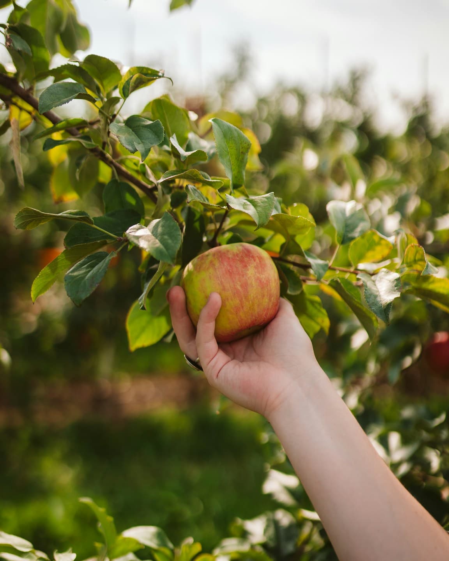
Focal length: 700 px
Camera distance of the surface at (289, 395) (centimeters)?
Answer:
Roughly 56.3 cm.
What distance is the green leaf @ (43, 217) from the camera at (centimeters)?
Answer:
Roughly 53.3 cm.
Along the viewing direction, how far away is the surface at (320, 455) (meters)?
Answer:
Roughly 0.530 m.
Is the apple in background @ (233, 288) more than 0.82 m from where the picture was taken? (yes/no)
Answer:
No.
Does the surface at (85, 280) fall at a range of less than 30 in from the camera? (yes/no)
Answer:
Yes.
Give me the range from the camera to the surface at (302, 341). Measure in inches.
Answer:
Roughly 23.6 in.
